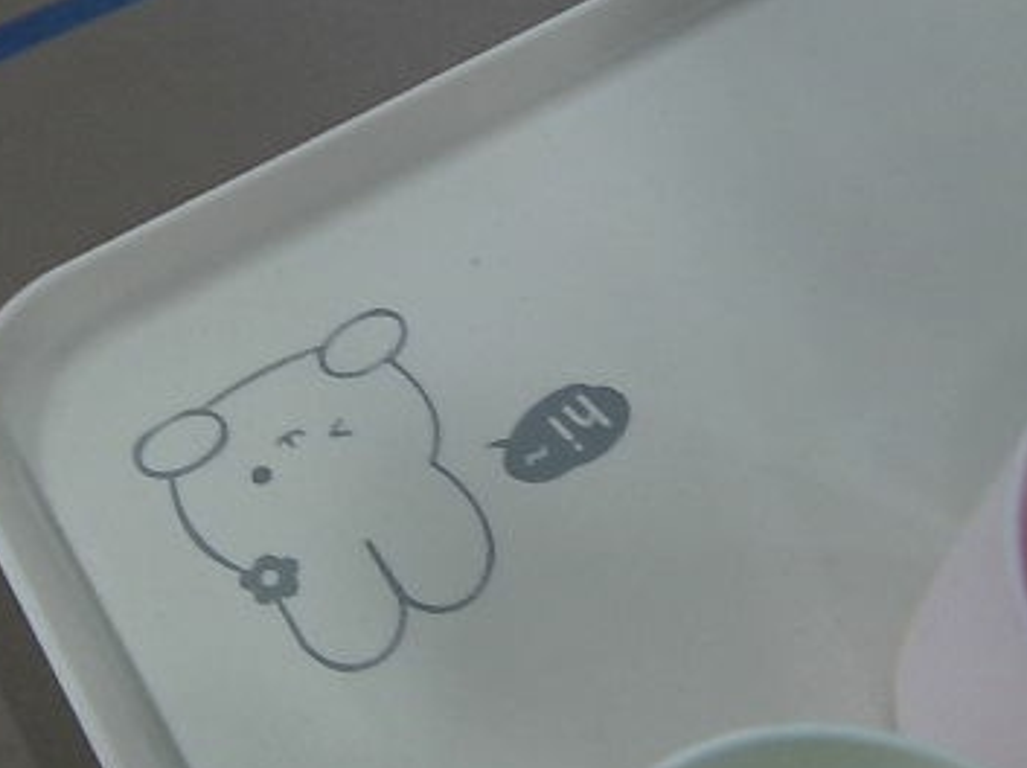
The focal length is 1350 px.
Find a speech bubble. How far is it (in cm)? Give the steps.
Location: (574, 423)
Endpoints: (505, 460), (627, 399)
Size in the image = √((627 − 505)² + (460 − 399)²) = 136 px
Actual size ≈ 2.8 cm
Depth = focal length × actual size ÷ size in the image = 1350 × 2.8 ÷ 136 = 27.8 cm
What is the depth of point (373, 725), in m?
0.240
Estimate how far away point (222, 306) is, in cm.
27.8
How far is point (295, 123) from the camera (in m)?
0.302
